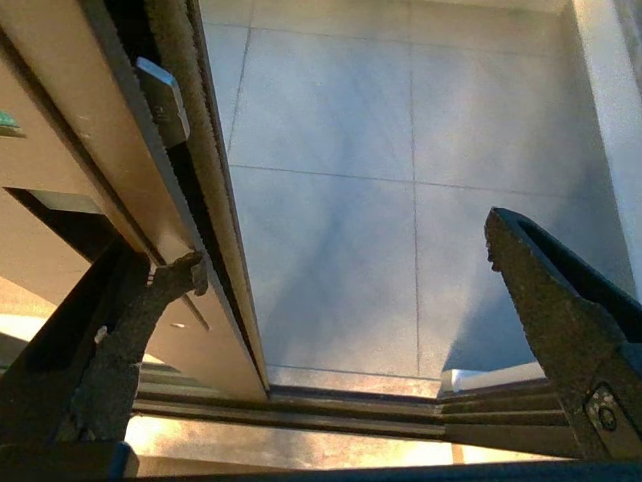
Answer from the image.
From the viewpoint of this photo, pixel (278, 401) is 3.6ft away.
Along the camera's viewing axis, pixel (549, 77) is 5.2ft out.
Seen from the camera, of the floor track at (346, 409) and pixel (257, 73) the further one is pixel (257, 73).
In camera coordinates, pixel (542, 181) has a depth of 4.8ft.
